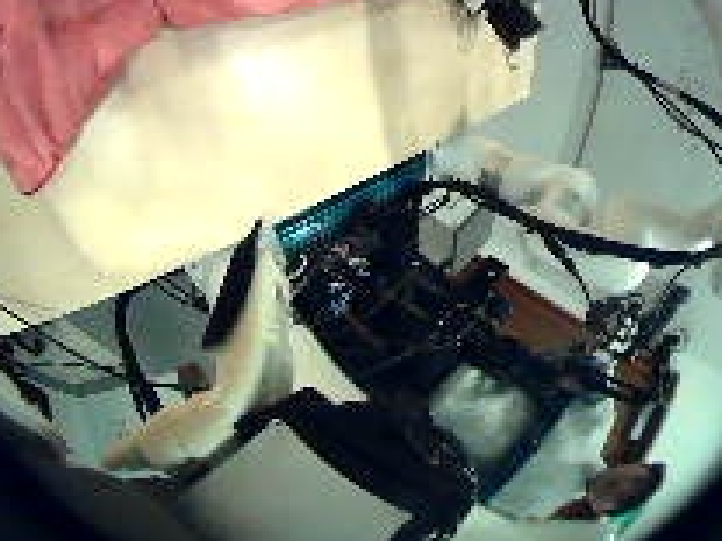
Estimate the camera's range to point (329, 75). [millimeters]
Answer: 226 millimeters
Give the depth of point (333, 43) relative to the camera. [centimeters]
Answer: 20.1 centimeters
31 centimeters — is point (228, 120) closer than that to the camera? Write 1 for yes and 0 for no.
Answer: 1
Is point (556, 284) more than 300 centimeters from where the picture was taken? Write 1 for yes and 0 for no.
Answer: 0
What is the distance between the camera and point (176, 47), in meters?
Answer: 0.134 meters
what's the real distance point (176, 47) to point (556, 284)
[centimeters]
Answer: 192.5 centimeters
